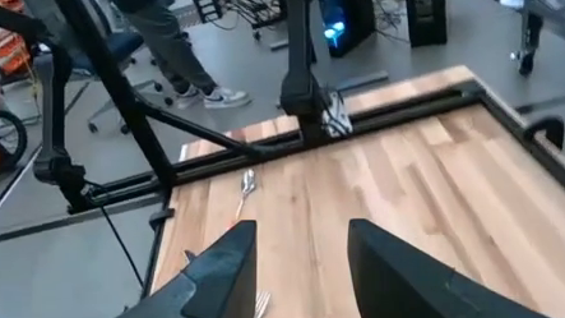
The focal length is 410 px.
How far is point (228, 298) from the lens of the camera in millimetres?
64

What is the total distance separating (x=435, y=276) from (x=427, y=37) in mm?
2996

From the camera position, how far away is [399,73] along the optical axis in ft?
8.72

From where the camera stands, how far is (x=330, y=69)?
9.702 ft

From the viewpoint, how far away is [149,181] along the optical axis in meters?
1.02

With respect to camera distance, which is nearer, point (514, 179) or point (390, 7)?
point (514, 179)

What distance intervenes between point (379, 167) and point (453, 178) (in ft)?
0.46

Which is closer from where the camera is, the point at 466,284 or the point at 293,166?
the point at 466,284

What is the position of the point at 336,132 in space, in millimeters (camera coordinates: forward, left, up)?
(934, -118, 59)

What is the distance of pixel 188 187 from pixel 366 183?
1.342 feet

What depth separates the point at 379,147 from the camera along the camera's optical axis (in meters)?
0.89

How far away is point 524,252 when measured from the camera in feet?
2.00

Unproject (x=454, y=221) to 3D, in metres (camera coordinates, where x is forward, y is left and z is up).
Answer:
(0.685, -0.282, -0.103)

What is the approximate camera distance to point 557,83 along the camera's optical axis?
84.93 inches

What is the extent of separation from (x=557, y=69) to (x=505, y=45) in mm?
412

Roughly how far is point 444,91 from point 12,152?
3500mm

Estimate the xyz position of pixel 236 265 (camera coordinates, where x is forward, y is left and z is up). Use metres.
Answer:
(0.076, 0.009, -0.020)

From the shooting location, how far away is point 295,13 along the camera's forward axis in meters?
0.84

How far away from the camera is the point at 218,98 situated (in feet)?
9.55

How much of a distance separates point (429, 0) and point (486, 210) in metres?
2.30

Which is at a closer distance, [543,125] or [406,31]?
[543,125]

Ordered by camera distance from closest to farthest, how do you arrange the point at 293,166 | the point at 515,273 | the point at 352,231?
1. the point at 352,231
2. the point at 515,273
3. the point at 293,166

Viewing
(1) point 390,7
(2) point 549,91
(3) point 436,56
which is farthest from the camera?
(1) point 390,7
